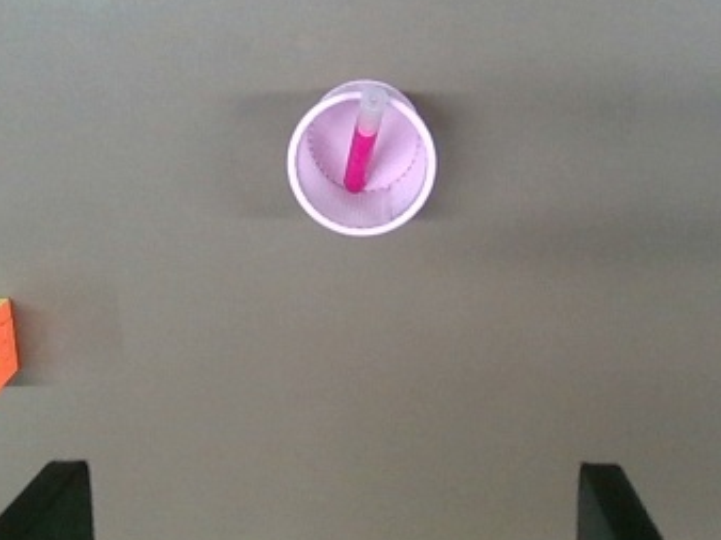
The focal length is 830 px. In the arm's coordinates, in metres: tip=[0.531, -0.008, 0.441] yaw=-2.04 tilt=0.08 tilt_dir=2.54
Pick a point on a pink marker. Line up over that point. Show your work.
Pink marker: pixel (359, 152)
Going straight down, the gripper lands at: (381, 182)
Gap right in the image: about -0.012 m
Gap up in the image: about 0.029 m
Image right, in the arm's axes = (cos(yaw), sin(yaw)) = (cos(-2.04), sin(-2.04)) = (-0.452, -0.892)
Image up, in the arm's axes = (-sin(yaw), cos(yaw)) = (0.892, -0.452)
Move = gap right * image right + gap up * image up = -0.012 * (-0.452, -0.892) + 0.029 * (0.892, -0.452) = (0.031, -0.002) m
Target = tip + move = (0.531, -0.008) + (0.031, -0.002) = (0.562, -0.010) m
Distance to move = sqrt(0.031^2 + (-0.002)^2) = 0.031 m
Lined up before moving (within 0.02 m)? 0.031 >= 0.02, so no
